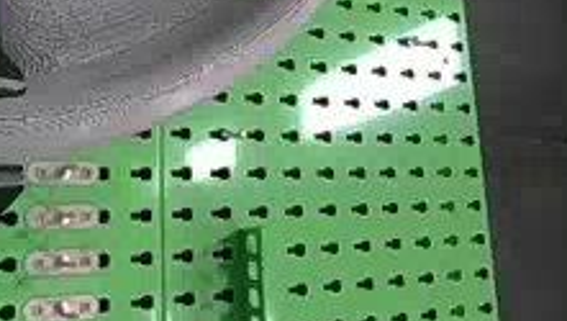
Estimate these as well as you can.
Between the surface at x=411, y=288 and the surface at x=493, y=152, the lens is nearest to the surface at x=411, y=288.
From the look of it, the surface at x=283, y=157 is 29.0 inches from the camera.
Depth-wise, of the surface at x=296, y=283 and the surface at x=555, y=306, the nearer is the surface at x=296, y=283.
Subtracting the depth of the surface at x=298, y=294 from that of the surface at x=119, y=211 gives -3.8 inches.
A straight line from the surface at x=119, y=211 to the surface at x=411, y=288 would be 16.3 inches long.
